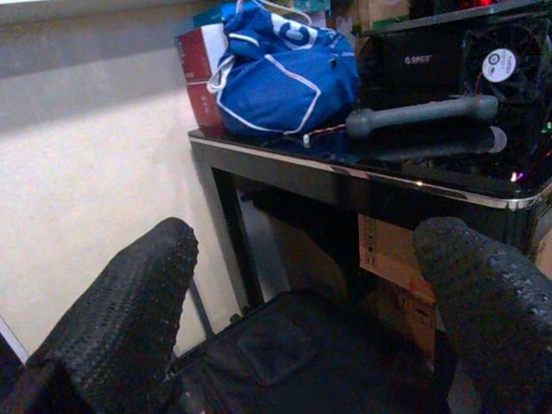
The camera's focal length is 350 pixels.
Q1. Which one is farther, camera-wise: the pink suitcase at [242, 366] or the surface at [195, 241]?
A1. no pink suitcase in this image

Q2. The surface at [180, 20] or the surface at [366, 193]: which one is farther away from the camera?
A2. the surface at [180, 20]

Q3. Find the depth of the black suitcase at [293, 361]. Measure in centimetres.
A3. 78.1 cm

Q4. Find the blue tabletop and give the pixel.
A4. no blue tabletop in this image

